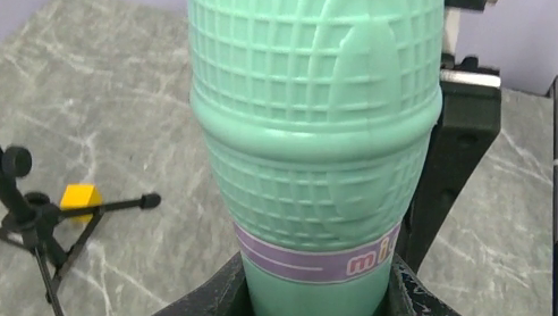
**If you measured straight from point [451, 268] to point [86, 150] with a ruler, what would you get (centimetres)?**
40.5 centimetres

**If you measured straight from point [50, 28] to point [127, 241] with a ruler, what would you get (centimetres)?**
36.9 centimetres

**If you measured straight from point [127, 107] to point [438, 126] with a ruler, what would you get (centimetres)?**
49.7 centimetres

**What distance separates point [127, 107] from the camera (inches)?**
23.9 inches

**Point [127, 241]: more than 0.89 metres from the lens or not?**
no

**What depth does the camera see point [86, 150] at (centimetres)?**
56.3 centimetres

